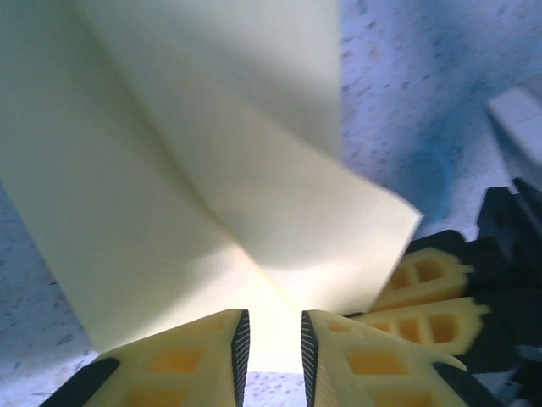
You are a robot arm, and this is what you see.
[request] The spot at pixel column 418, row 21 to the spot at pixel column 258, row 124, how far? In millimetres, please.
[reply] Best guess: 81 mm.
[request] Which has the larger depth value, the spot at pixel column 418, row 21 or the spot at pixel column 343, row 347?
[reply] The spot at pixel column 418, row 21 is further.
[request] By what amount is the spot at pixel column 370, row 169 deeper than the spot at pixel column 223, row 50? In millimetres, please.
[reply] About 54 mm.
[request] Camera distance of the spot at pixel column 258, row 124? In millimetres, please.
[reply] Close to 97 mm.
